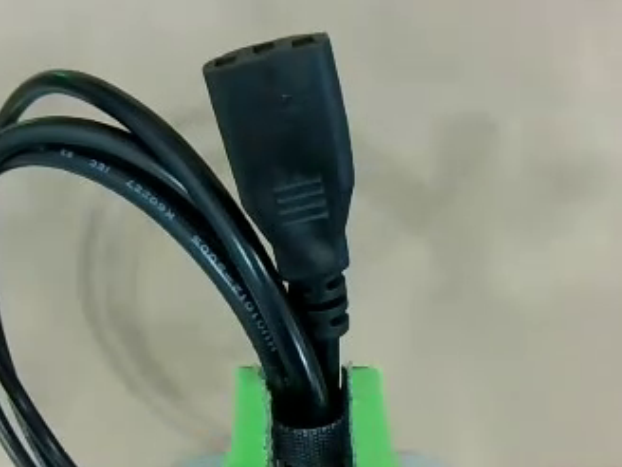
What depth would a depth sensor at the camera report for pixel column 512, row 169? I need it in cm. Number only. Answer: 27.2
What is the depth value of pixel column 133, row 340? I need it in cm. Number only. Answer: 29.6
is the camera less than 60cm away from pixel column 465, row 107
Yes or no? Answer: Yes.
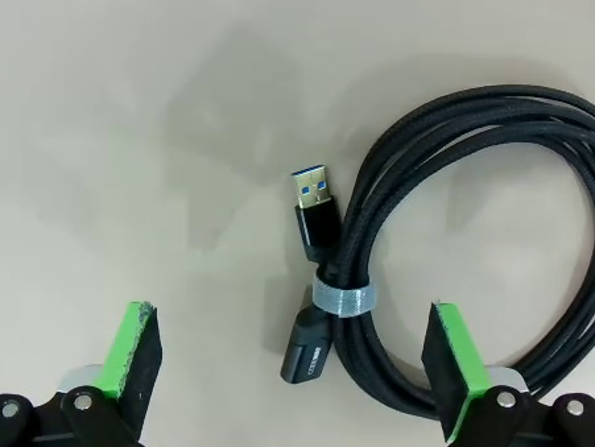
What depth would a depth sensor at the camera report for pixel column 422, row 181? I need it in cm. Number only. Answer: 17.0
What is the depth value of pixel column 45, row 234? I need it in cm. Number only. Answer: 16.4
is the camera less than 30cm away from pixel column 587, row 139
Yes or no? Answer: Yes.
